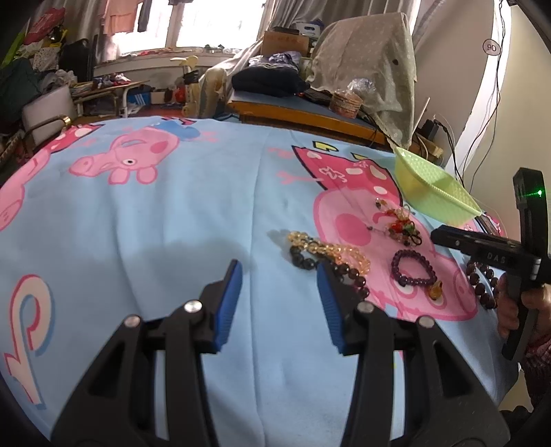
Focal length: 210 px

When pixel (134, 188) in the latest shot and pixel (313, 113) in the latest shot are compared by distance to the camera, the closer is pixel (134, 188) in the latest shot.
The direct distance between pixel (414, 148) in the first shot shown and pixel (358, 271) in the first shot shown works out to 22.6 inches.
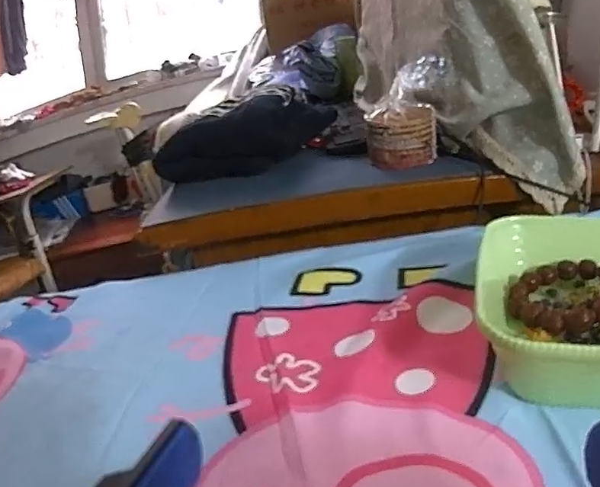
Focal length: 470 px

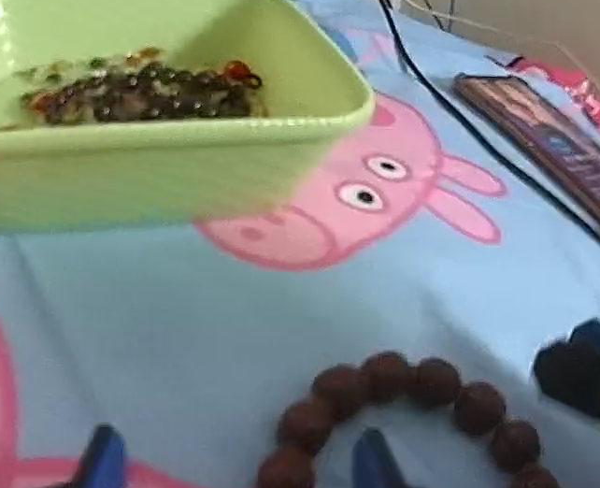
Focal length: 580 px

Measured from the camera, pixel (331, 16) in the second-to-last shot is 52.7 inches away.
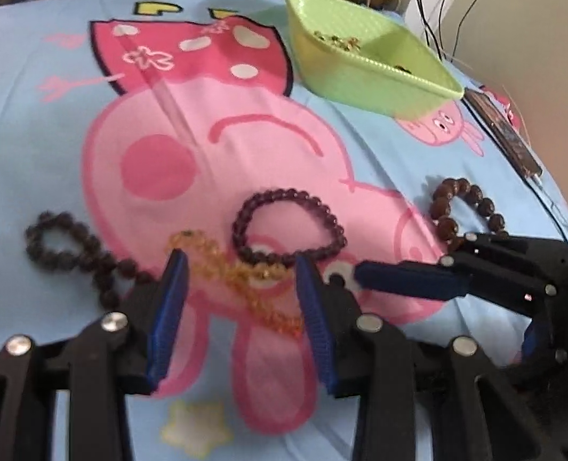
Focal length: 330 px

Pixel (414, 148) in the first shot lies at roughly 21.1 inches from the camera.
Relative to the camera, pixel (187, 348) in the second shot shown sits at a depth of 13.1 inches.
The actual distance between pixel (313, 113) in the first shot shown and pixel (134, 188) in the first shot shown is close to 16.5 inches.
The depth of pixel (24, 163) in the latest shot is 5.4 inches.
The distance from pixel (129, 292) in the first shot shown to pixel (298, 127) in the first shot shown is 18.5 inches.
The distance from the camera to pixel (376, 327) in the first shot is 2.5 inches.
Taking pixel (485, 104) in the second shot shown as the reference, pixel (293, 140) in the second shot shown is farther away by 6.6 inches.
